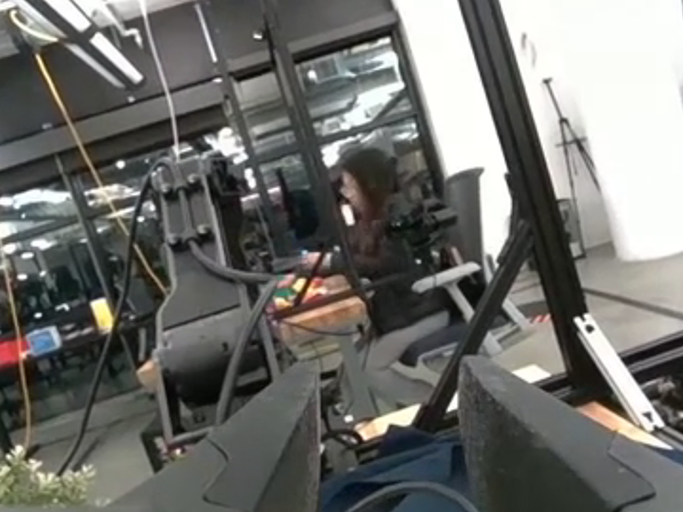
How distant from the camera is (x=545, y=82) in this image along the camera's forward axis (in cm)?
477.6

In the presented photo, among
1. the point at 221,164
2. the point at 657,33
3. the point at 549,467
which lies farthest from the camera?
the point at 657,33

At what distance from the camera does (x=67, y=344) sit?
3.947 meters

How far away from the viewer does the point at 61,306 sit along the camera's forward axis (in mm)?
4394

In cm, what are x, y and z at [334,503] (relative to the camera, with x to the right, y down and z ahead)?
(-0.8, 26.6, 64.9)

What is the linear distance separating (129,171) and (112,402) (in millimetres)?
1703

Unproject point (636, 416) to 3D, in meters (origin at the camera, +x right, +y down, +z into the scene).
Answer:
(0.325, 0.177, 0.675)

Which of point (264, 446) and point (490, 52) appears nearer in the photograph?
point (264, 446)

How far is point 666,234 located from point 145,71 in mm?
3847

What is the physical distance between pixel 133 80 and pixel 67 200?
3.229 ft

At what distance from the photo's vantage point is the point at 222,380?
1.251 feet

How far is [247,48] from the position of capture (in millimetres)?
4529

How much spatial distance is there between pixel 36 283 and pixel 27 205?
0.566m

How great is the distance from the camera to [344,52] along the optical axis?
461.1 centimetres

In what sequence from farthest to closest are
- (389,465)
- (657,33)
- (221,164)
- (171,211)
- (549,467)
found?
(657,33) → (389,465) → (221,164) → (171,211) → (549,467)

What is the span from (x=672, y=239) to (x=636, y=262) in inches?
11.23

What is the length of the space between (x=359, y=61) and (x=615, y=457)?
4782mm

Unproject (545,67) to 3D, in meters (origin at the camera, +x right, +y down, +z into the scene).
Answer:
(1.538, -1.423, 4.723)

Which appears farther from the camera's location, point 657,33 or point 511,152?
point 657,33

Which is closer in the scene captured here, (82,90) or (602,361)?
(602,361)

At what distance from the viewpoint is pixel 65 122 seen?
4.408 m

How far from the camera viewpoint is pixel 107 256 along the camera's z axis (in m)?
4.435

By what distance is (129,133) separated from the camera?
14.603ft
